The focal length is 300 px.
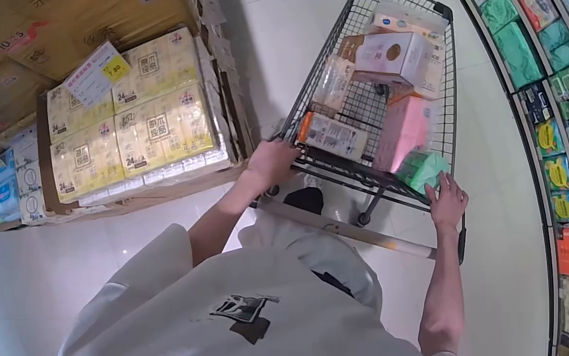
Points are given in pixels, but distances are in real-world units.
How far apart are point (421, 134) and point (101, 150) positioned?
885 millimetres

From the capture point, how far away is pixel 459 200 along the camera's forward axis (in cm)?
61.2

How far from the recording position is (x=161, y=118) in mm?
578

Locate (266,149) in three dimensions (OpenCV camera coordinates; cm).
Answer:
(-3.6, -5.5, 57.9)

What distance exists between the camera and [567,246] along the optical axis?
1.251 m

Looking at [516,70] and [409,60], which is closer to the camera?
[409,60]

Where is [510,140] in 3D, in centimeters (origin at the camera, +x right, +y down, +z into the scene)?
(160.7, -22.6, 164.5)

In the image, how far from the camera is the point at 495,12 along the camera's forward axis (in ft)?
4.372

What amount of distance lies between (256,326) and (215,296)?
2.56 inches

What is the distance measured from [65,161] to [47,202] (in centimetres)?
13.7

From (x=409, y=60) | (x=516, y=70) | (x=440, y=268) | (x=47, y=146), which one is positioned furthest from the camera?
(x=516, y=70)

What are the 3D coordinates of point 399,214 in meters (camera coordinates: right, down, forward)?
(0.643, 0.216, 1.567)

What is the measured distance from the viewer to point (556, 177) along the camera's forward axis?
1.289 metres

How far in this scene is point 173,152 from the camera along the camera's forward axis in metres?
0.578

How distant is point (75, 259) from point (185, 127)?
5.414ft

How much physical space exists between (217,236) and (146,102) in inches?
13.40

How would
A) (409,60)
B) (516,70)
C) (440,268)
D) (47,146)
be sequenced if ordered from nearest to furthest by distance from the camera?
(440,268)
(47,146)
(409,60)
(516,70)

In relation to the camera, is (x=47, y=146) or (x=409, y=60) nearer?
(x=47, y=146)

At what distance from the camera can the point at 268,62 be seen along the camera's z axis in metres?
1.487

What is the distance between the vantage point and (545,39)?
1.063m

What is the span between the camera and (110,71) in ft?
1.781

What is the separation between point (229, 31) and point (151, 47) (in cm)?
125.8
